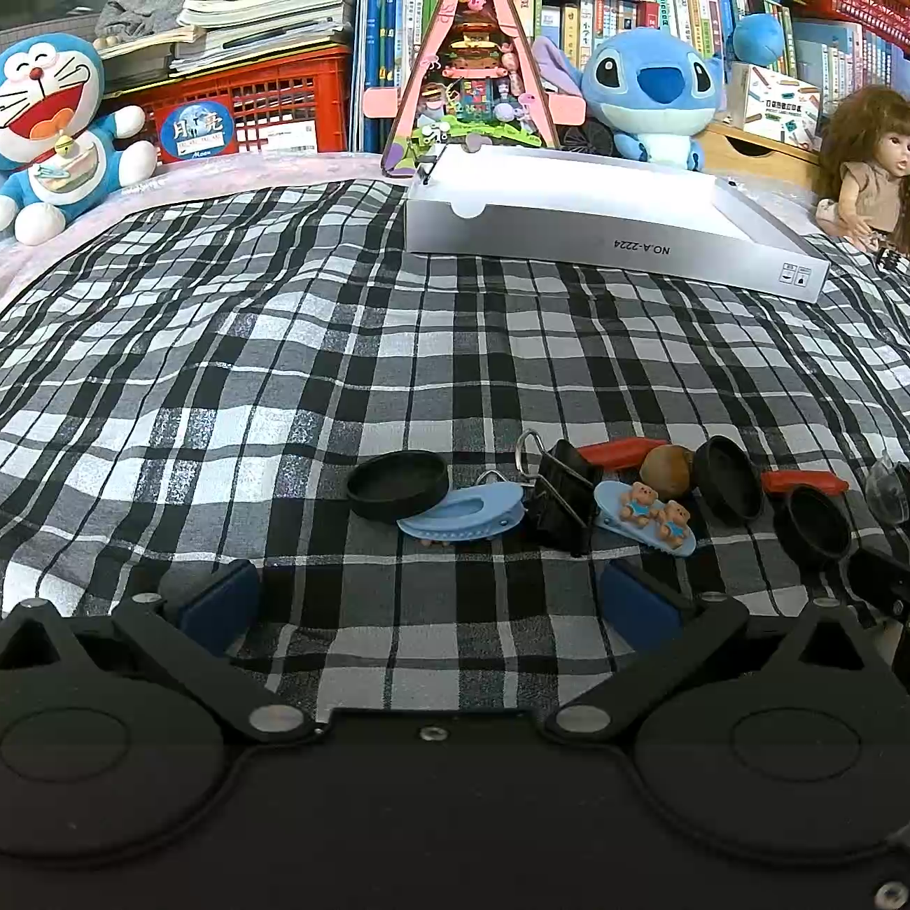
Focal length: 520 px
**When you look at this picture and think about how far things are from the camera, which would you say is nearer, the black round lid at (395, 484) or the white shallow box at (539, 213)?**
The black round lid

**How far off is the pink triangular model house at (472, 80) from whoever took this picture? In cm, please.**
42.6 cm

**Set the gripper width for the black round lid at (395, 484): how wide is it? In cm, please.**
3.3 cm

